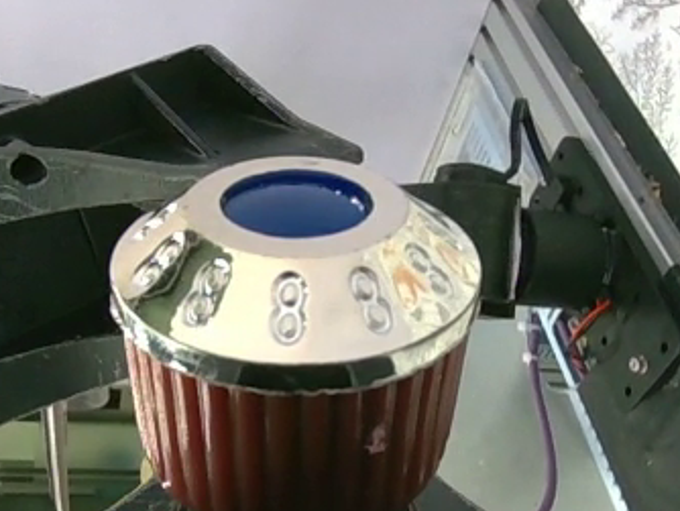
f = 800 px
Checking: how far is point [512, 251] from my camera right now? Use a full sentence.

Point [512, 251] sits 0.469 metres from the camera.

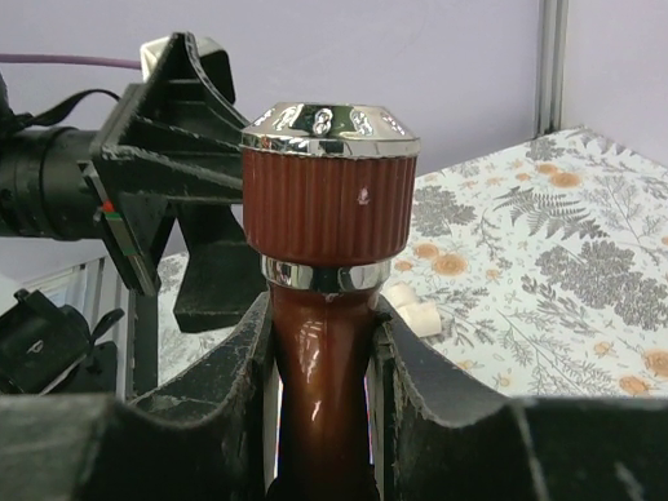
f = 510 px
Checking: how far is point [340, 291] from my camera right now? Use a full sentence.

Point [340, 291] sits 0.102 metres from the camera.

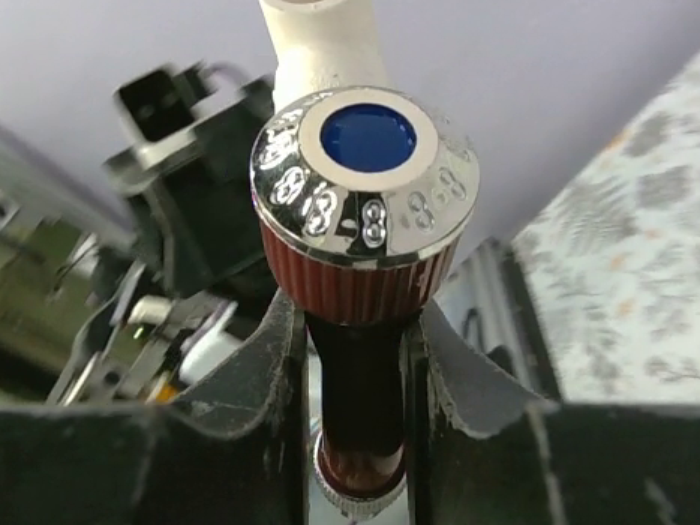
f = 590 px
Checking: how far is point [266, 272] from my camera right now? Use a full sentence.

Point [266, 272] sits 0.388 metres from the camera.

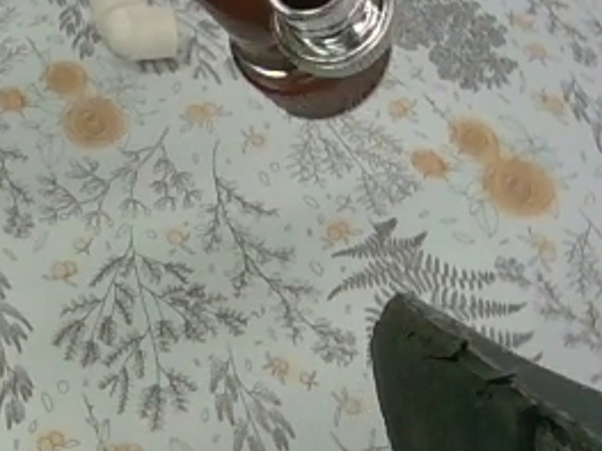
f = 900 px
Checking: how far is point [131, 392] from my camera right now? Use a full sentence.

Point [131, 392] sits 0.458 metres from the camera.

